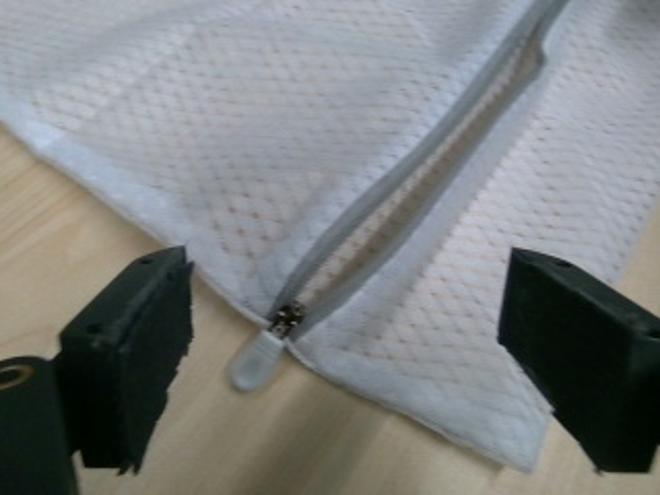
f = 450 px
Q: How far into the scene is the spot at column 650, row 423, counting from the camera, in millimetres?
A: 71 millimetres.
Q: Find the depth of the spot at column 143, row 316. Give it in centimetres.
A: 6.9 centimetres.
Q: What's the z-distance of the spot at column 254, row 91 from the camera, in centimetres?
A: 18.2 centimetres.
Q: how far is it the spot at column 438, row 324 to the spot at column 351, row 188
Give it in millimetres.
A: 56 millimetres.
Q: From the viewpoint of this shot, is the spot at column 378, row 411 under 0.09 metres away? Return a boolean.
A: False
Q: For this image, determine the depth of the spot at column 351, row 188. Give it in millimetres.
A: 161 millimetres.
